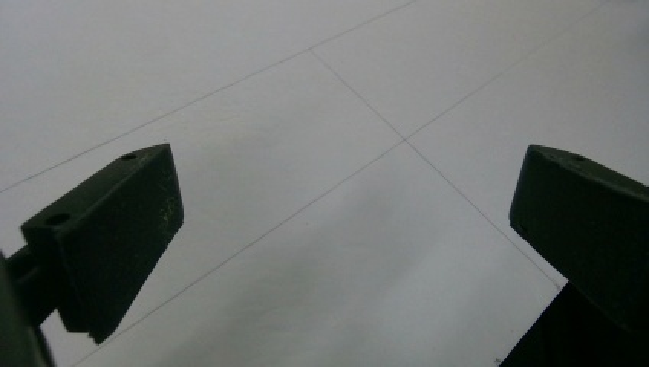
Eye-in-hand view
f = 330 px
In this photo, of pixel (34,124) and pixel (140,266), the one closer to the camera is pixel (140,266).
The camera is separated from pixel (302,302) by 14.7 centimeters.
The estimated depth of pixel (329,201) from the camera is 17.2 centimeters.
